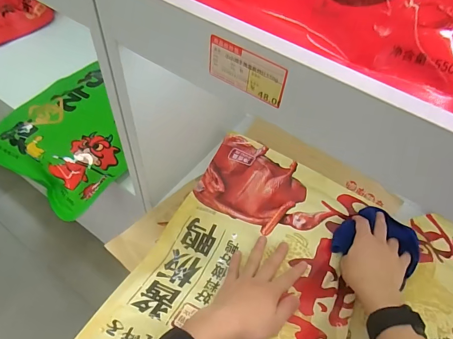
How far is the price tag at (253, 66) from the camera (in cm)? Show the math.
Endpoints: (209, 52), (284, 89)
Physical span ≈ 6.7 cm
Span in the image = √((284 - 209)² + (89 - 52)²) = 84 px
Focal length ≈ 340 px
Depth = focal length × physical span / span in the image = 340 × 6.7 / 84 = 27.1 cm
